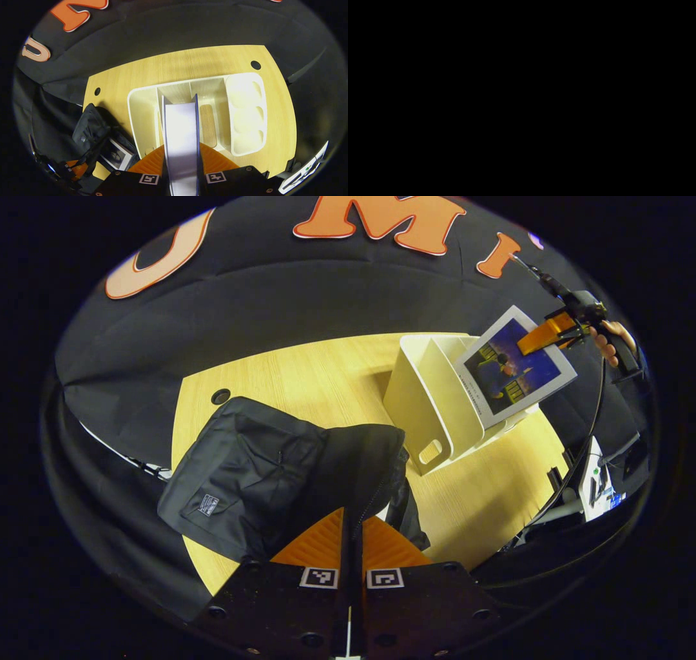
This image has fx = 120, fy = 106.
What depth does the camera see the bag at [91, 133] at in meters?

0.372

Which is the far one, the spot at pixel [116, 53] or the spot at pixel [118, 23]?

spot at pixel [116, 53]

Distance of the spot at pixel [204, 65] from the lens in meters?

0.465

